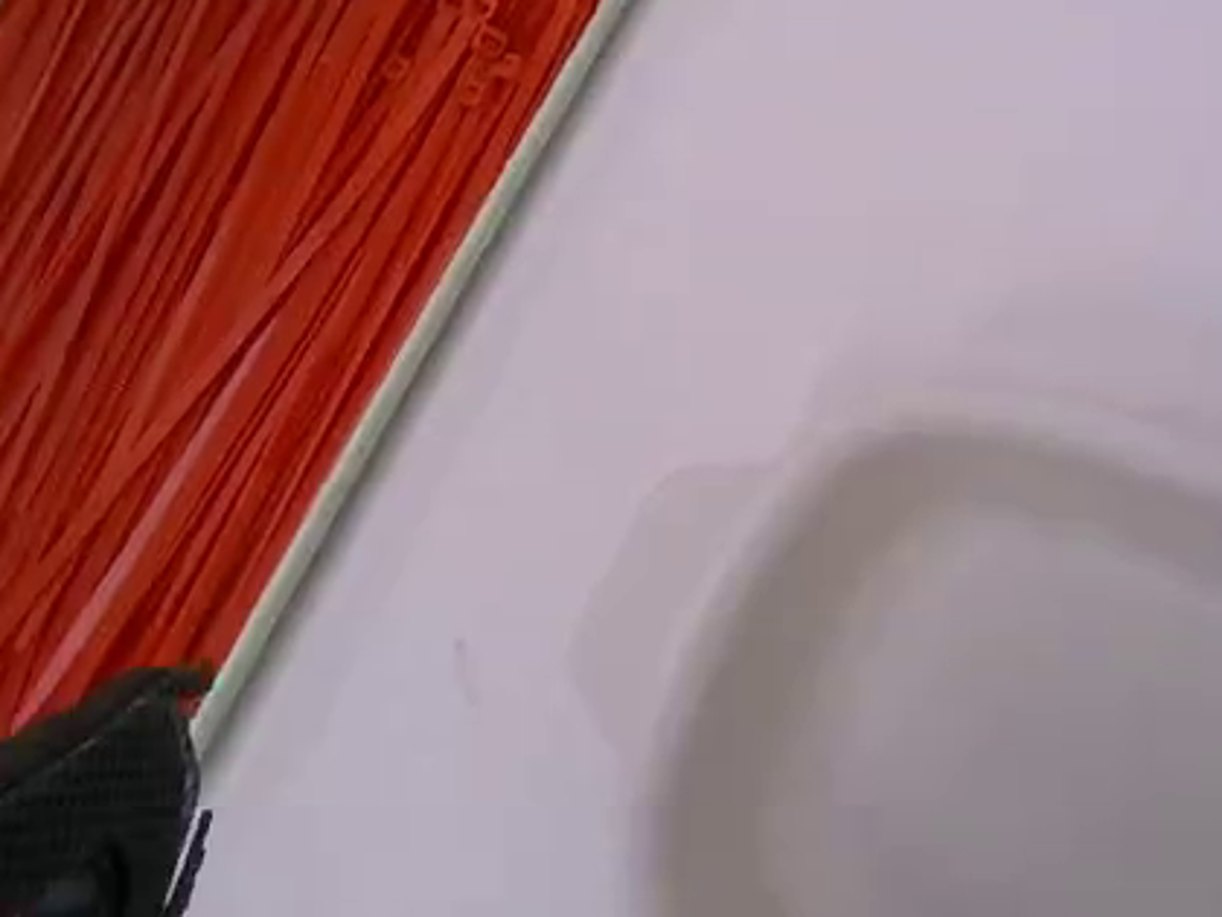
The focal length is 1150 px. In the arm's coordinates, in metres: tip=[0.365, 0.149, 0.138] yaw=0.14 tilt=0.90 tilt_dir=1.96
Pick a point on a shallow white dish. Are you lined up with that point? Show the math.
Shallow white dish: pixel (1057, 703)
Going straight down, the gripper lands at: (991, 768)
Gap right in the image: about 0.015 m
Gap up in the image: about 0.013 m
Image right, in the arm's axes = (cos(yaw), sin(yaw)) = (cos(0.14), sin(0.14)) = (0.990, 0.140)
Image up, in the arm's axes = (-sin(yaw), cos(yaw)) = (-0.140, 0.990)
Move = gap right * image right + gap up * image up = 0.015 * (0.990, 0.140) + 0.013 * (-0.140, 0.990) = (0.013, 0.015) m
New position = tip + move = (0.365, 0.149) + (0.013, 0.015) = (0.378, 0.164) m
Distance to move = sqrt(0.013^2 + 0.015^2) = 0.01985 m
Lined up (within 0.02 m)? 0.01985 < 0.02, so yes
